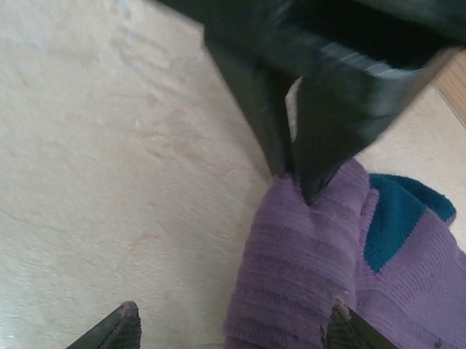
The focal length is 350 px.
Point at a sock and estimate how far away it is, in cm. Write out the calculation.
Location: (301, 249)
Edges: (243, 260), (353, 287)
Apparent span = sqrt((353 - 243)^2 + (287 - 260)^2) = 113 px
Real span: about 3.9 cm
Depth = focal length * real span / apparent span = 350 * 3.9 / 113 = 12.1 cm
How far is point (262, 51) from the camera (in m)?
0.073
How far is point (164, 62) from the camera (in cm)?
16.9
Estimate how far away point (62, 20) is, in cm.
15.9
